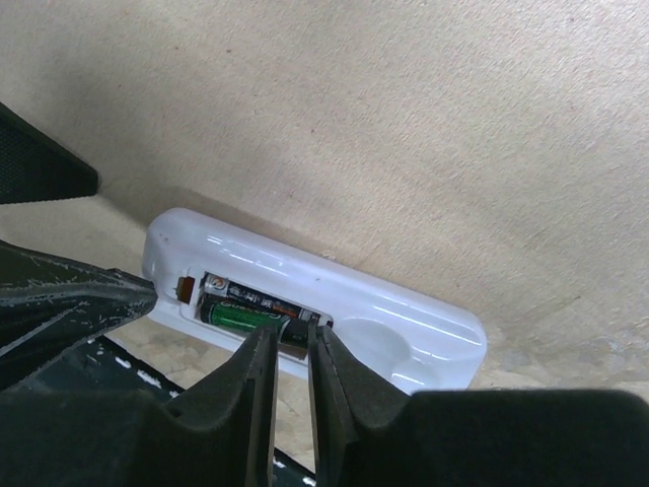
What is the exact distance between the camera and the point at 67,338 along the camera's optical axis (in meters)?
0.133

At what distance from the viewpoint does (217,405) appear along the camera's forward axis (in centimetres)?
7.6

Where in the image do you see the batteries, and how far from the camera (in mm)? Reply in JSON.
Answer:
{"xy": [251, 304], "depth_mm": 161}

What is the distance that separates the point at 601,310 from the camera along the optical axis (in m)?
0.163

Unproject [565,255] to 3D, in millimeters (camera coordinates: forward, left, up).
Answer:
(158, -84, -4)

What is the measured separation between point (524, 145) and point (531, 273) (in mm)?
46

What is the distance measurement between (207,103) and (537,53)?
11.1 centimetres

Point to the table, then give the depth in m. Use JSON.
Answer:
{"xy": [470, 122], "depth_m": 0.149}

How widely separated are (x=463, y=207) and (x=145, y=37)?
0.129 m

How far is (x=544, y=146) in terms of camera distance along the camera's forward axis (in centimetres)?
14.8

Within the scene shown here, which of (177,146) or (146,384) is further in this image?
(146,384)

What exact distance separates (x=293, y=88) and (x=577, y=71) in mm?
90

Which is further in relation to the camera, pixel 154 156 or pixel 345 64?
pixel 154 156

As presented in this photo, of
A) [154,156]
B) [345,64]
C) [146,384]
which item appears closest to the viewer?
[345,64]

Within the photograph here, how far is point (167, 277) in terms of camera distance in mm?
162

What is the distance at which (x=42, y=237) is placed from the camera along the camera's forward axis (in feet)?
0.625

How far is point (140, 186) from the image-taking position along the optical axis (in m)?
0.175

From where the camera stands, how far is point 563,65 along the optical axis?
0.140 m

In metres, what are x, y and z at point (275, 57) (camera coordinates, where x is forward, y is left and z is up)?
(0.152, 0.017, 0.064)

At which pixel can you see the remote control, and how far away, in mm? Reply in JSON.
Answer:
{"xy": [388, 320], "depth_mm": 155}
